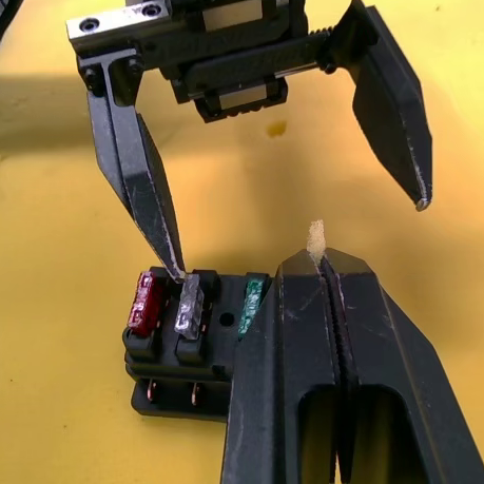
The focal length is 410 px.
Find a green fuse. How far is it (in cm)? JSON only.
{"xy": [255, 286], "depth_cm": 13.6}
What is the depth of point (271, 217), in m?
0.182
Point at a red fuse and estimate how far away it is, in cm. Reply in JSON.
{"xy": [143, 320], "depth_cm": 12.7}
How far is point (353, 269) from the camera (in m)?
0.082
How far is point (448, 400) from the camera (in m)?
0.061
